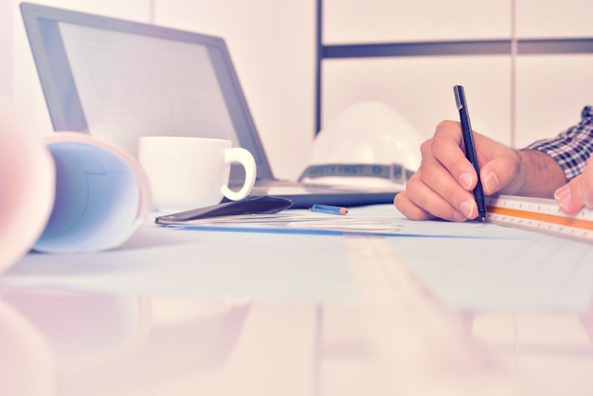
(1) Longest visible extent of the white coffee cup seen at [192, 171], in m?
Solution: It's about 0.114 m long.
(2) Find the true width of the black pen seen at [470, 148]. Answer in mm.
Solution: Close to 10 mm.
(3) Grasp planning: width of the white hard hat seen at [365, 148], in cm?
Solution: It's about 18.0 cm across.
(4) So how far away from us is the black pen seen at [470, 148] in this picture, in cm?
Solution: Around 87.8 cm.
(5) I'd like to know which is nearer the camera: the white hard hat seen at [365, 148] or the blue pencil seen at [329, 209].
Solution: The blue pencil is in front.
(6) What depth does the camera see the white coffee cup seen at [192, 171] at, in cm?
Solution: 86.3 cm, roughly.
